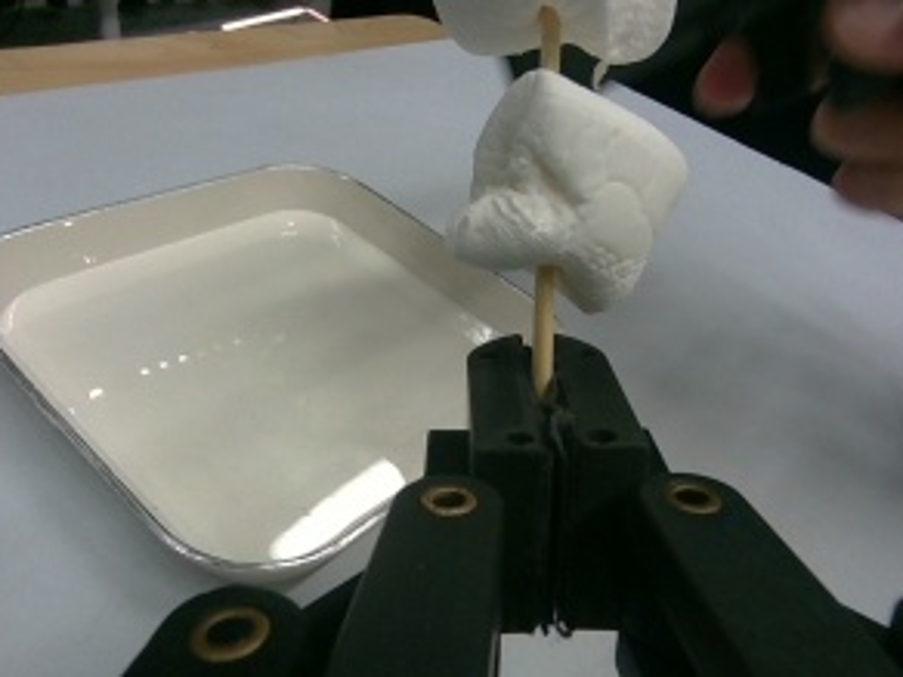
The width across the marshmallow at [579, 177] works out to 1.2 in.
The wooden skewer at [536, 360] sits 4.0 in from the camera.
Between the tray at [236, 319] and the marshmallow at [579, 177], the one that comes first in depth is the marshmallow.
